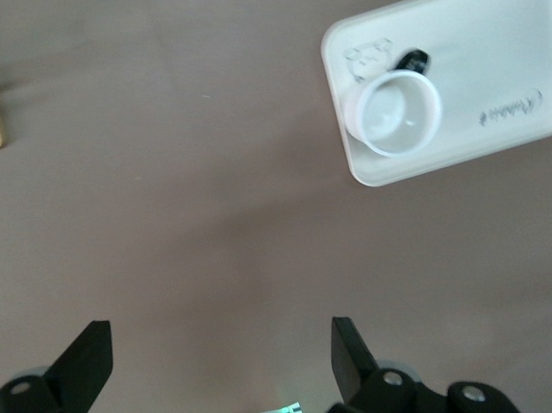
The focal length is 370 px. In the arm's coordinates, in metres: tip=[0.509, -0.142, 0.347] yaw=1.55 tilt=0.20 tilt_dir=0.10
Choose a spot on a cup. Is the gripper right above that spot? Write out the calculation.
Cup: pixel (392, 110)
Going straight down, the gripper lands at: (232, 159)
Gap right in the image ~ 0.215 m
Gap up in the image ~ 0.060 m
Image right, in the arm's axes = (cos(yaw), sin(yaw)) = (cos(1.55), sin(1.55)) = (0.021, 1.000)
Image up, in the arm's axes = (-sin(yaw), cos(yaw)) = (-1.000, 0.021)
Move = gap right * image right + gap up * image up = 0.215 * (0.021, 1.000) + 0.060 * (-1.000, 0.021) = (-0.055, 0.216) m
Target = tip + move = (0.509, -0.142) + (-0.055, 0.216) = (0.454, 0.074) m
Distance to move = sqrt((-0.055)**2 + 0.216**2) = 0.223 m
Lined up (within 0.02 m)? 0.223 >= 0.02, so no
